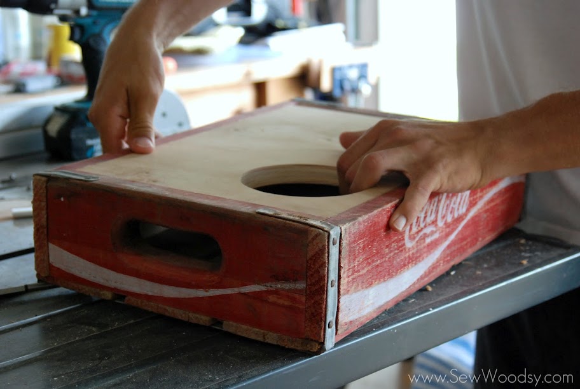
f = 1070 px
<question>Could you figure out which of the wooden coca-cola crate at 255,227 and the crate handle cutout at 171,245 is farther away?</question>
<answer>Looking at the wooden coca-cola crate at 255,227 and the crate handle cutout at 171,245, the one further back is the crate handle cutout.</answer>
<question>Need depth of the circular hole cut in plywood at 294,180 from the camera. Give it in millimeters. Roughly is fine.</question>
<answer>From the lens, the circular hole cut in plywood at 294,180 is about 1162 millimetres away.</answer>
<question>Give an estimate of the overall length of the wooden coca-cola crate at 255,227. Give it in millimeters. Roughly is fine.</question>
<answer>Measured along its longest side, the wooden coca-cola crate at 255,227 is about 456 millimetres.</answer>
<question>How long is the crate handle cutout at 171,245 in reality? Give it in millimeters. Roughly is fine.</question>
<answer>A ruler laid along the crate handle cutout at 171,245 would read about 110 millimetres.</answer>
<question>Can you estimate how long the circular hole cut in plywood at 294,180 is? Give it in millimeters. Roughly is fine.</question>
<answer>Tip to tip, the circular hole cut in plywood at 294,180 measures about 104 millimetres.</answer>
